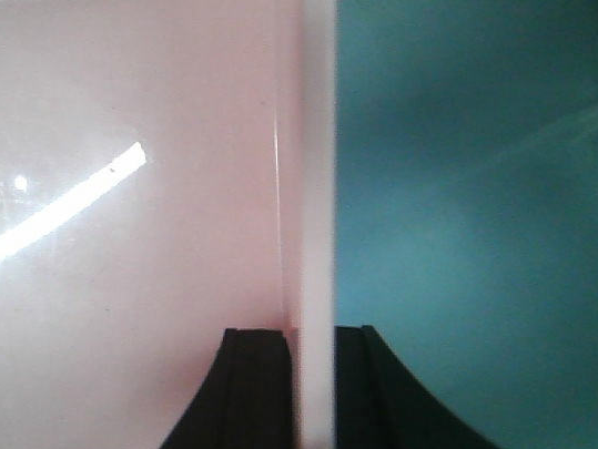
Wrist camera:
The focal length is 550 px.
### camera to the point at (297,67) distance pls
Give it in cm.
Approximately 15.1 centimetres.

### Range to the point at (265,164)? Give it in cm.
Depth: 17.6 centimetres.

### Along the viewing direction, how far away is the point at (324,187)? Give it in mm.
About 106 millimetres.

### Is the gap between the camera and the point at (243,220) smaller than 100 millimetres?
Nope

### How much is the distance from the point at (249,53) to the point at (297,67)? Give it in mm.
It's about 32 millimetres.

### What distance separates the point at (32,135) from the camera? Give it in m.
About 0.177 metres from the camera.

